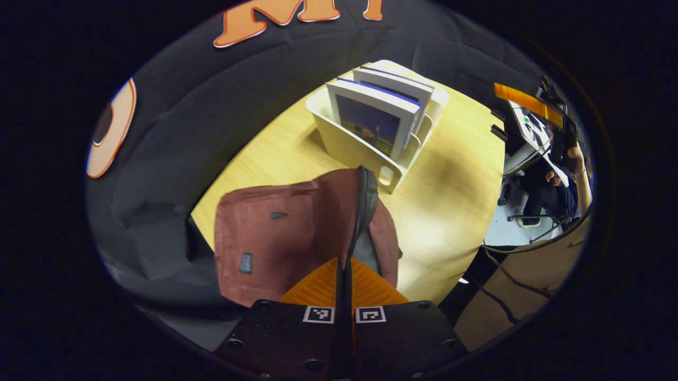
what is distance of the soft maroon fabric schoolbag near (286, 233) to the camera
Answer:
About 36.2 centimetres.
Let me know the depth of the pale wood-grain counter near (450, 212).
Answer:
36.7 centimetres from the camera.
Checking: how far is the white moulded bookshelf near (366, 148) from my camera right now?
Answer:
Roughly 29.6 centimetres.
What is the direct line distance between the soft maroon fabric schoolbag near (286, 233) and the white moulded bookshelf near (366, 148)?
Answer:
Roughly 26.7 centimetres in a straight line.
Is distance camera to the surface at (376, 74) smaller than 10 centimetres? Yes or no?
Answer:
no
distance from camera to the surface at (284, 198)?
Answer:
Maybe 39.5 centimetres.
